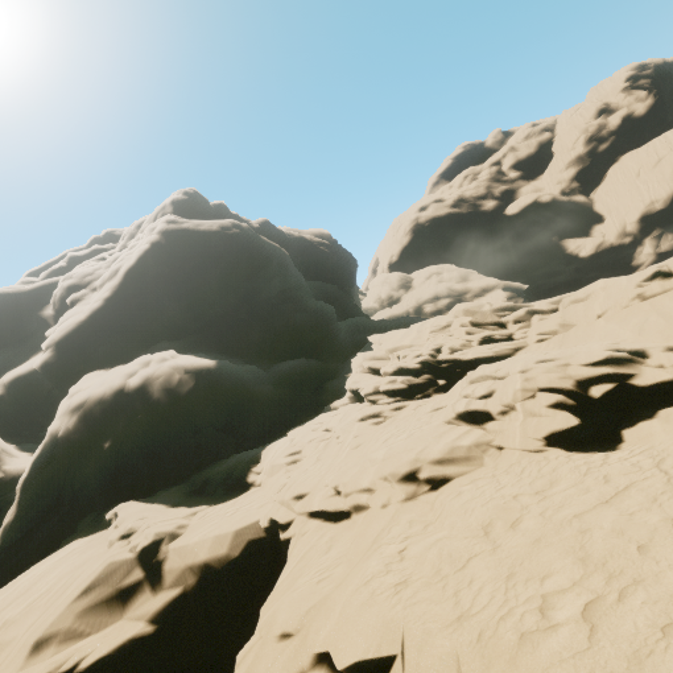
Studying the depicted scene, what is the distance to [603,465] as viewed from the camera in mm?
8604

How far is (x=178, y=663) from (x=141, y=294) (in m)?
28.5

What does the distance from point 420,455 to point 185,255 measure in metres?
31.8

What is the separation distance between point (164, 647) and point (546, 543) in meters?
10.6

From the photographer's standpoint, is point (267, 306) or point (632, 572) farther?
point (267, 306)

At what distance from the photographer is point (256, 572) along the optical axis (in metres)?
12.6

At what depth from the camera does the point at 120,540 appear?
14.2m

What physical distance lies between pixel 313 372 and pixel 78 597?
19699 mm

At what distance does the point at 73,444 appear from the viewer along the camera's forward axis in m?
19.7

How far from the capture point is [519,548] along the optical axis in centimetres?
645

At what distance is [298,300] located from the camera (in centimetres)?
3894

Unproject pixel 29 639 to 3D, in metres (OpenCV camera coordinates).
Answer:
(-8.38, 8.24, 11.22)

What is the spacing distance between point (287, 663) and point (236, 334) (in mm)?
29310

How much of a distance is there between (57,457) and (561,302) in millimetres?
23803

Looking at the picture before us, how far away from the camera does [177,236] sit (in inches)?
1488

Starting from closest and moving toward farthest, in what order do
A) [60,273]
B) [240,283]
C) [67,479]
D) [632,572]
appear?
1. [632,572]
2. [67,479]
3. [240,283]
4. [60,273]

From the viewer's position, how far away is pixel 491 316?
19386 mm

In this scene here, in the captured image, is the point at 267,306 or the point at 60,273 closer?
the point at 267,306

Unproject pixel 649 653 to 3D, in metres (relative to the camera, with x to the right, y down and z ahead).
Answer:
(2.60, 2.64, 3.80)

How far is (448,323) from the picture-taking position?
20635 millimetres

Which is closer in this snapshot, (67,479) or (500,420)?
(500,420)

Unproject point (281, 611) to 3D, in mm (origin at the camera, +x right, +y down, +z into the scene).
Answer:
(-971, 4738, 7398)

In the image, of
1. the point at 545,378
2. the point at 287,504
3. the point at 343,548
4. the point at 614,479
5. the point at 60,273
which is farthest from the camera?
the point at 60,273
